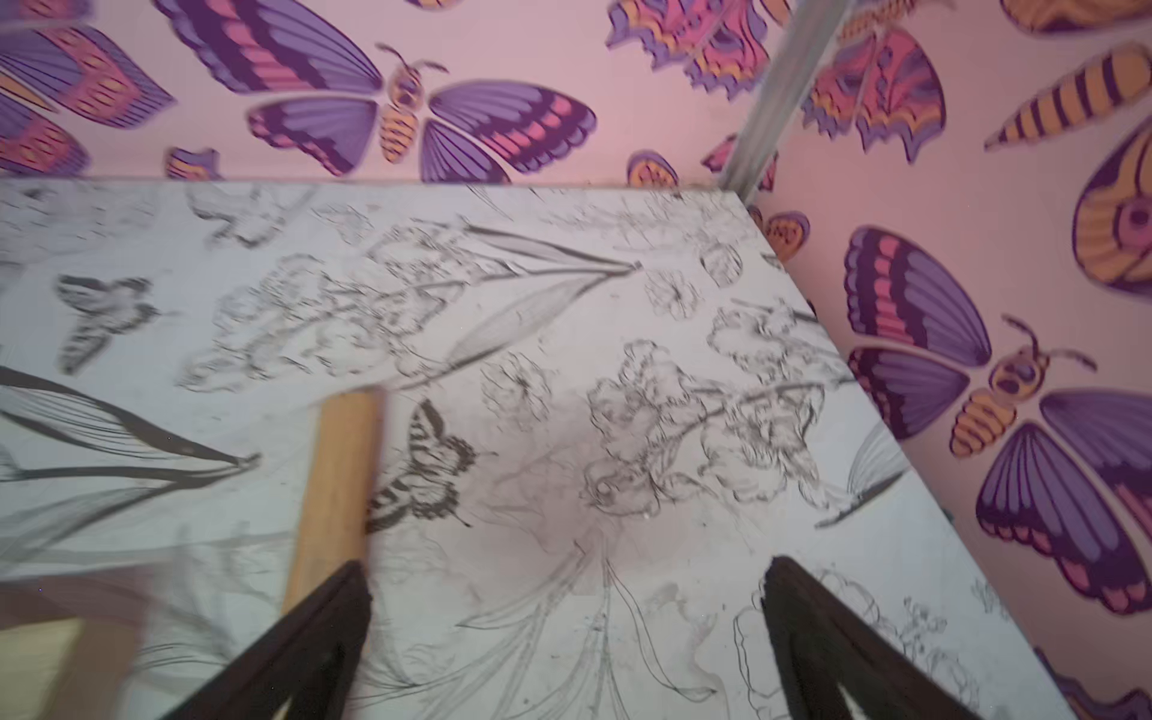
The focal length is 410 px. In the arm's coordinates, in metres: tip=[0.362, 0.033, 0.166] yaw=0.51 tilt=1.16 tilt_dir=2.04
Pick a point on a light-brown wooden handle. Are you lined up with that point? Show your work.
Light-brown wooden handle: at (350, 431)
Spot straight below the gripper: (536, 657)
Gap right in the picture ≈ -0.122 m
Gap up in the picture ≈ 0.101 m
Picture right, in the arm's axes = (cos(yaw), sin(yaw)) = (cos(0.51), sin(0.51)) = (0.873, 0.488)
Picture up, in the arm's axes = (-sin(yaw), cos(yaw)) = (-0.488, 0.873)
Move = gap right × picture right + gap up × picture up = -0.122 × (0.873, 0.488) + 0.101 × (-0.488, 0.873) = (-0.156, 0.029) m
Goal = tip + move = (0.362, 0.033) + (-0.156, 0.029) = (0.206, 0.062) m
Length of the move = √((-0.156)² + 0.029²) = 0.159 m
Lined up (within 0.02 m)? 0.159 ≥ 0.02, so no
